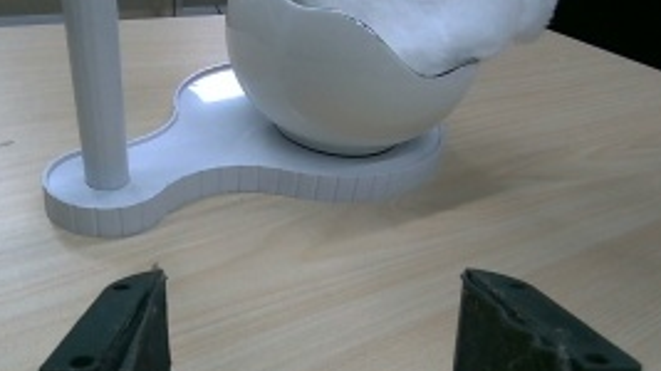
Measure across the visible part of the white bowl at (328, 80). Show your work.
True size ≈ 11.3 cm
Edges: (229, 32), (434, 124)
Apparent size = √((434 - 229)² + (124 - 32)²) = 225 px
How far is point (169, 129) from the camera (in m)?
0.299
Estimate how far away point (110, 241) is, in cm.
23.8
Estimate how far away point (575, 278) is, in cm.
25.6
